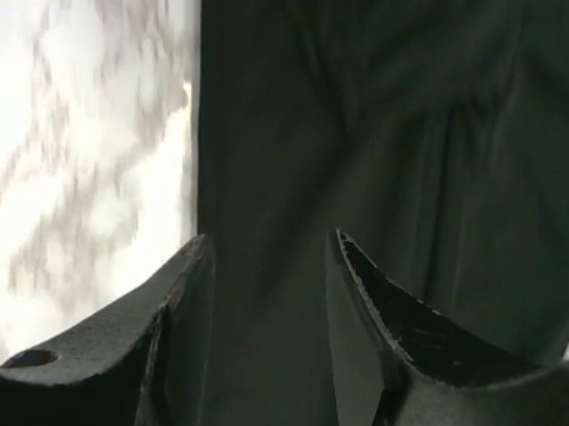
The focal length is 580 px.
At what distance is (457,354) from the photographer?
79 millimetres

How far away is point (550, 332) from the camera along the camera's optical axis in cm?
34.2

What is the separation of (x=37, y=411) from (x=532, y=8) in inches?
9.99

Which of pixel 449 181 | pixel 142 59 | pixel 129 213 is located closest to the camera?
pixel 142 59

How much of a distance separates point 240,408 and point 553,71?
0.693ft

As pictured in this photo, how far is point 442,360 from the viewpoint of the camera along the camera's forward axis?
0.253 ft

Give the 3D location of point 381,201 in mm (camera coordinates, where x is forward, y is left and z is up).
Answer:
(256, -42, 5)

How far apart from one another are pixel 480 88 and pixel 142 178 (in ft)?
0.48

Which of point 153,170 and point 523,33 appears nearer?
point 153,170

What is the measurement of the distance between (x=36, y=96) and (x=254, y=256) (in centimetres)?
10.5

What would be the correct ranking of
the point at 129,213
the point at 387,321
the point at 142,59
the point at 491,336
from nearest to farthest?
the point at 387,321 < the point at 142,59 < the point at 129,213 < the point at 491,336

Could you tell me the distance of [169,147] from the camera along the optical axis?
0.21 meters

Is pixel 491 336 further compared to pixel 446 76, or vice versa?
pixel 491 336

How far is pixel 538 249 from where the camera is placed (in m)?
0.31

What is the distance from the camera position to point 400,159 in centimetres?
25.0

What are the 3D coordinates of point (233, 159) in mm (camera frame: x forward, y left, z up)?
(223, 20, 21)

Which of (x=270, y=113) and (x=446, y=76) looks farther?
(x=446, y=76)

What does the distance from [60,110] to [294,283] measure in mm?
122

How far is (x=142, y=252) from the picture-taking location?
0.747 ft

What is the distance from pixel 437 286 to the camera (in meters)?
0.29

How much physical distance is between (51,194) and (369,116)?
0.13 m

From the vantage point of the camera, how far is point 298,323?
10.54 inches

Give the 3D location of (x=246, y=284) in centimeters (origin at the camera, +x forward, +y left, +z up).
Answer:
(24.8, 1.6, -3.0)
